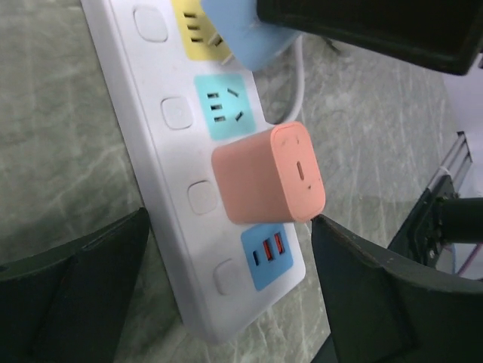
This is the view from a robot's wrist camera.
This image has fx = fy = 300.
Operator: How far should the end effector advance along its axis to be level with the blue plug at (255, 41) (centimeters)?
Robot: Approximately 4.9 cm.
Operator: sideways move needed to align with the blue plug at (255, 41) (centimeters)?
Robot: 1.2 cm to the right.
